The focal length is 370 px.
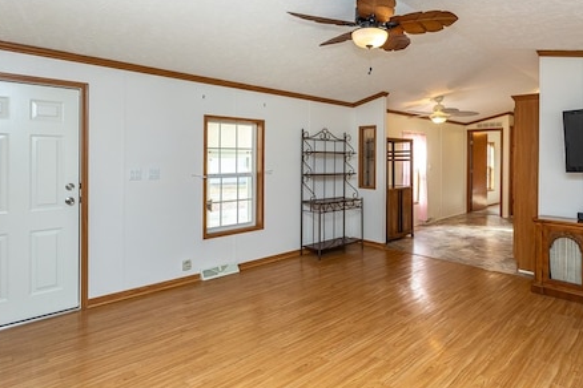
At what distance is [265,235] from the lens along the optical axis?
5.14 metres

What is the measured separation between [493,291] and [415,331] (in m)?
1.33

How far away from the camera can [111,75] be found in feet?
12.3

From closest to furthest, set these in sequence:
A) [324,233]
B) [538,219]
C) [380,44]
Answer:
1. [380,44]
2. [538,219]
3. [324,233]

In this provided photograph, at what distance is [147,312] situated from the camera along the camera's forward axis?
146 inches

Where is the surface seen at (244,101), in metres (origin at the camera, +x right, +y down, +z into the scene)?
(-0.57, -1.18, 4.75)

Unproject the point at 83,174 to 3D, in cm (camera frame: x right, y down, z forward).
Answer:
(-187, -20, 371)

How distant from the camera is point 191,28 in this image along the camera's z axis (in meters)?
3.24

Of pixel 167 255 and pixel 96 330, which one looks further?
pixel 167 255

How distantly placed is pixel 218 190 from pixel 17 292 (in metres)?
2.03

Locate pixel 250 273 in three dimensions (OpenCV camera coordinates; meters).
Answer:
(-0.46, 0.95, 4.81)

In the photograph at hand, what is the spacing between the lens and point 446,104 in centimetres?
671

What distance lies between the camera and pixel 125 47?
347cm

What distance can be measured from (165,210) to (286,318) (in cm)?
178

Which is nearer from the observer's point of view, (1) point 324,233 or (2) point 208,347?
(2) point 208,347

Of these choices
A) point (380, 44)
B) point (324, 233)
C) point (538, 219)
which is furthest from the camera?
point (324, 233)

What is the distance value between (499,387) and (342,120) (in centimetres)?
440

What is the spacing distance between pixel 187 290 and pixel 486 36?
13.2 ft

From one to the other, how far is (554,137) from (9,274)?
5253mm

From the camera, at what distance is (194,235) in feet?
14.7

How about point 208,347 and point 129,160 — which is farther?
point 129,160

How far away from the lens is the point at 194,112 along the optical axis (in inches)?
171

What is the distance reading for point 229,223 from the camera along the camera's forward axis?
4.91m
